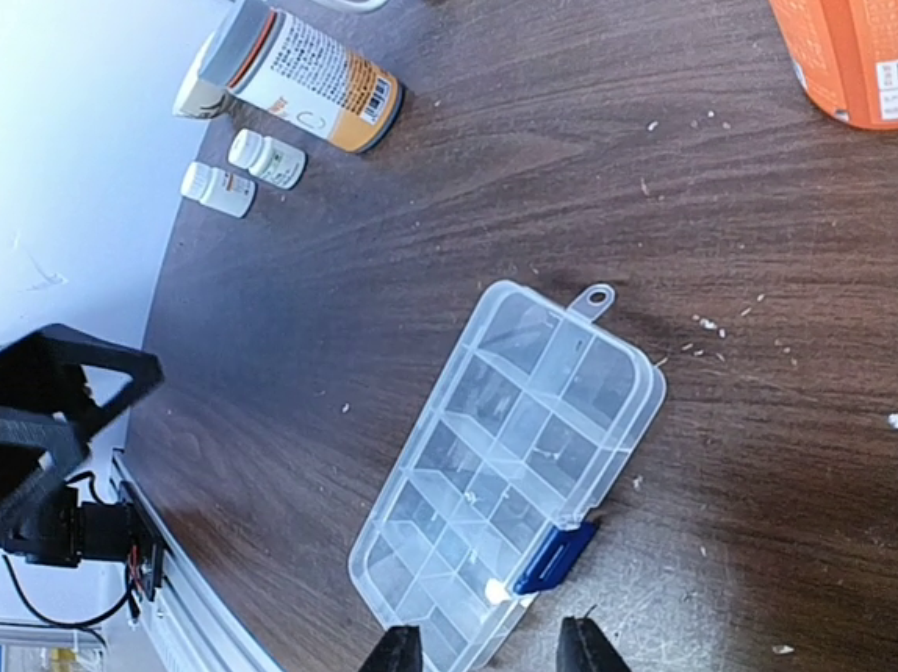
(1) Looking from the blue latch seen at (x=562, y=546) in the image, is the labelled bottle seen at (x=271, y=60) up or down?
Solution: up
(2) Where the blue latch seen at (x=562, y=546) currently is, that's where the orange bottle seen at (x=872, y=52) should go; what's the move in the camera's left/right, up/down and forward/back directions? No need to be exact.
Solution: 7cm to the left, then 12cm down, then 6cm forward
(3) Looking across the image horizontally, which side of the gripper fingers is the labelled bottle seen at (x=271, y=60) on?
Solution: left
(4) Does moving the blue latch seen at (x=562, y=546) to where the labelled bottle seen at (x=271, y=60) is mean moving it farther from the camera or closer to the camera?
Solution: farther
